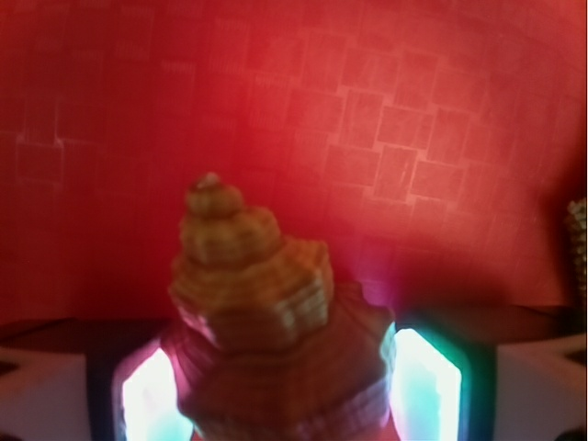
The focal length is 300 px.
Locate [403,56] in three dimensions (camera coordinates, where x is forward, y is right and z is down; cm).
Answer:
(5.4, 2.3, -3.1)

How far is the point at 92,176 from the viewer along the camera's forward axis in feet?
0.18

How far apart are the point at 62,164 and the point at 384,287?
68mm

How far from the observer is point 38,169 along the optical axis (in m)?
0.06

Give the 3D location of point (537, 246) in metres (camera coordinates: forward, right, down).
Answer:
(0.062, 0.056, 0.005)

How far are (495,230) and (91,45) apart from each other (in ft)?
0.28

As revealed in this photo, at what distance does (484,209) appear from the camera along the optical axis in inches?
2.35

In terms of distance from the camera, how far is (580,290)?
61mm

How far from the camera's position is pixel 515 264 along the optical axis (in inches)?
2.46

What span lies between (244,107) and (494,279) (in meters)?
0.06

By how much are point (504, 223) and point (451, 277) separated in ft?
0.05

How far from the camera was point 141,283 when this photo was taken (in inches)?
2.39

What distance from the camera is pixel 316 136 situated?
0.06 meters

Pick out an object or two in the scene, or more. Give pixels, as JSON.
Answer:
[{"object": "shell", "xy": [262, 303]}]

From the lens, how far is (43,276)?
0.06 m
